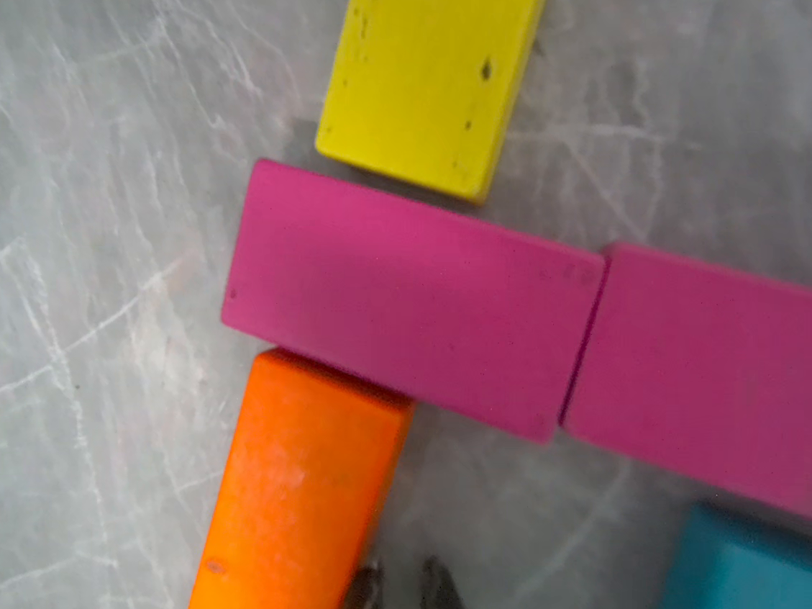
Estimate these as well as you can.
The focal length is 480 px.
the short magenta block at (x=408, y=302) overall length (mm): 58
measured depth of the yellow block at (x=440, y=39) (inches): 2.9
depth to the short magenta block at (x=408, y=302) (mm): 77
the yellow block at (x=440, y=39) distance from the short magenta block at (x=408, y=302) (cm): 3.8
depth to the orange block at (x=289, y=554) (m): 0.087
